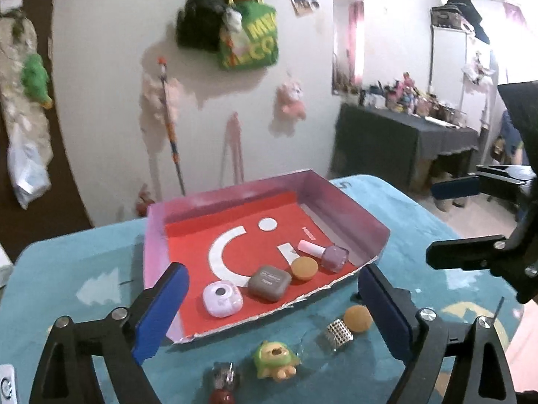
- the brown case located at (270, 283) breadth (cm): 4.8
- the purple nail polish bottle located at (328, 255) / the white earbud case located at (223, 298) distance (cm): 15.9
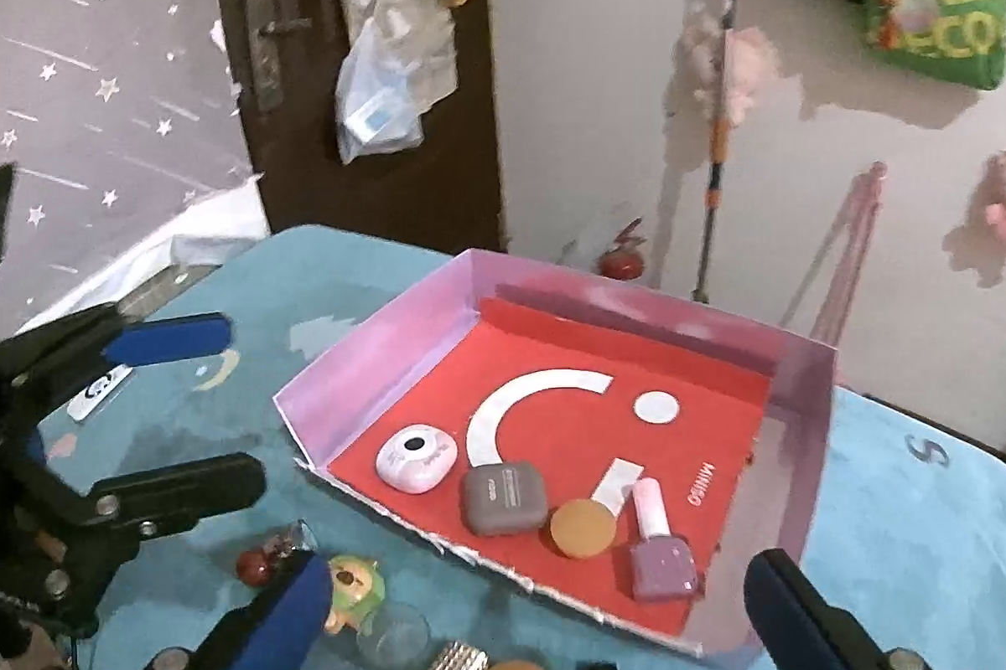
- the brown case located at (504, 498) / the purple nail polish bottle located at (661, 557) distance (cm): 10.0
